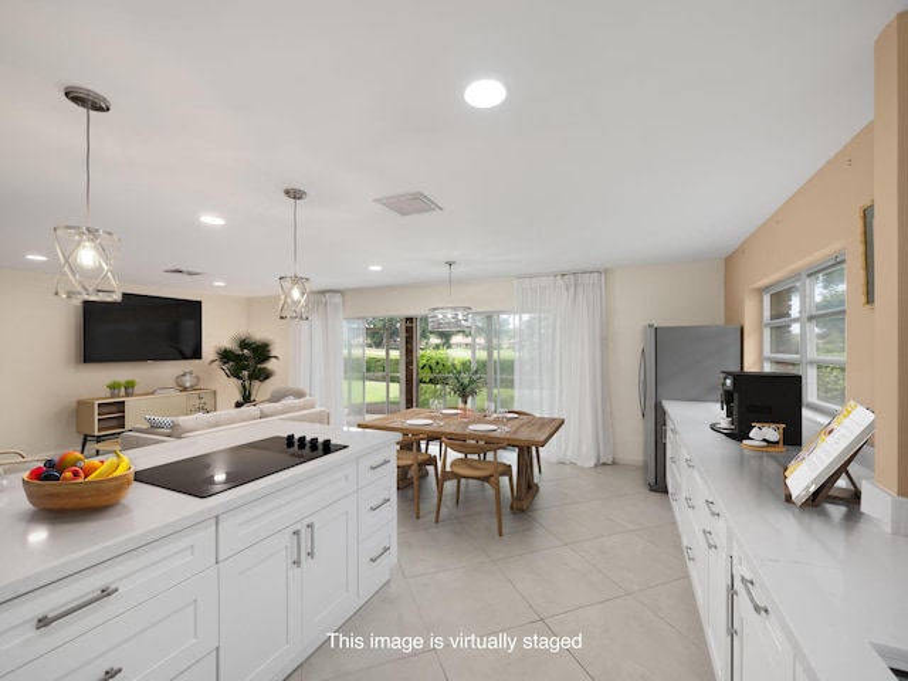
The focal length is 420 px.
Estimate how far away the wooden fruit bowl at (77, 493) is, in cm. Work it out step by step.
Opposite edges: (23, 492), (132, 484)
Physical size ~ 33.4 cm
Size in pixels = sqrt((132 - 23)**2 + (492 - 484)**2) = 109 px
Depth = focal length * physical size / size in pixels = 420 * 33.4 / 109 = 128.7 cm
